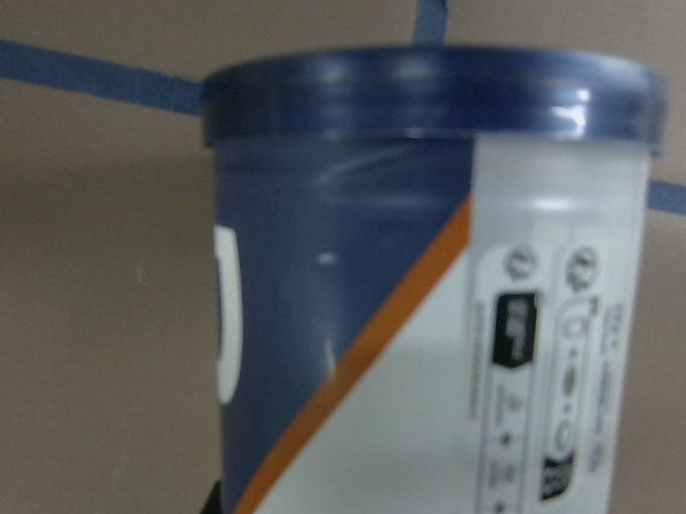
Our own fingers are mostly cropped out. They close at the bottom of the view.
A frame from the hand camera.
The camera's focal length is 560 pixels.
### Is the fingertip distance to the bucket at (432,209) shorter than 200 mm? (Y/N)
Y

